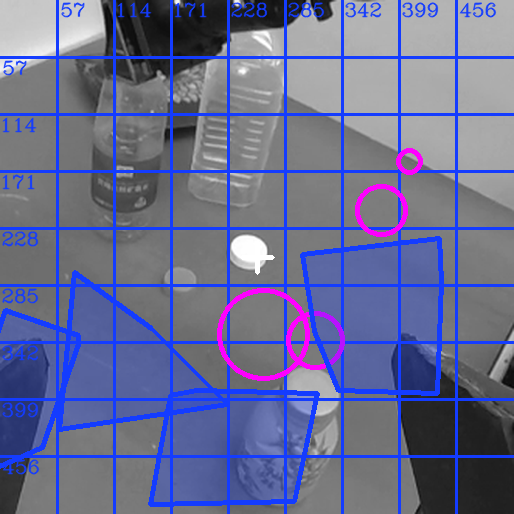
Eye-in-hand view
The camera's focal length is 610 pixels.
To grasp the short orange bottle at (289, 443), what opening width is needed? Approx. 6.0 cm.
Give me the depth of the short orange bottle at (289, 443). Approx. 40.8 cm.
